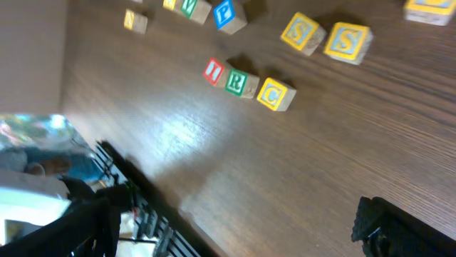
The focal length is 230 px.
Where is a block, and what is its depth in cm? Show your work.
Pixel: (304, 34)
Edges: (289, 24), (318, 44)
Size in pixels = √((318 - 289)² + (44 - 24)²) = 35 px
True size ≈ 4.0 cm
Depth = focal length · true size / size in pixels = 230 · 4.0 / 35 = 26.3 cm
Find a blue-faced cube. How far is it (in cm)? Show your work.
Pixel: (229, 11)
Edges: (215, 21), (244, 11)
Size in pixels = √((244 - 215)² + (21 - 11)²) = 31 px
True size ≈ 4.2 cm
Depth = focal length · true size / size in pixels = 230 · 4.2 / 31 = 31.2 cm
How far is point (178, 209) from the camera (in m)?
0.439
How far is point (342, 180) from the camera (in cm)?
25.7
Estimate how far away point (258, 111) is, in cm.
31.9
